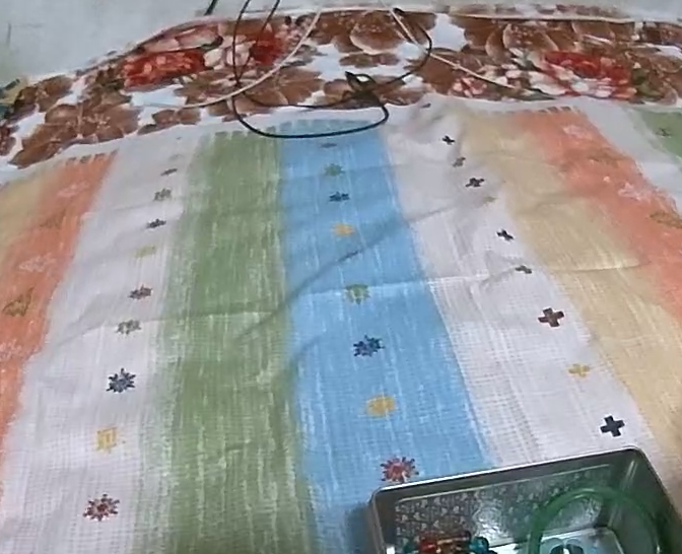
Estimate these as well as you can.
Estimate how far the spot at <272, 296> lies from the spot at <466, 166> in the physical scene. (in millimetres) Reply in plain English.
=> Looks like 291 mm.
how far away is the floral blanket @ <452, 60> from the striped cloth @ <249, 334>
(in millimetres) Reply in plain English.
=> I get 655 mm.
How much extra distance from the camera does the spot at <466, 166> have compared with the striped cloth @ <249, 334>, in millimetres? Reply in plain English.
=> by 207 mm
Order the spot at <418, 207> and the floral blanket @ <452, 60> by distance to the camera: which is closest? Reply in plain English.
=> The spot at <418, 207> is in front.
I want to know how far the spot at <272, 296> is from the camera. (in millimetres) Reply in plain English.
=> 512 mm from the camera.
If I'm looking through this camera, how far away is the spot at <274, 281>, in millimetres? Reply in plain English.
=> Depth: 529 mm.
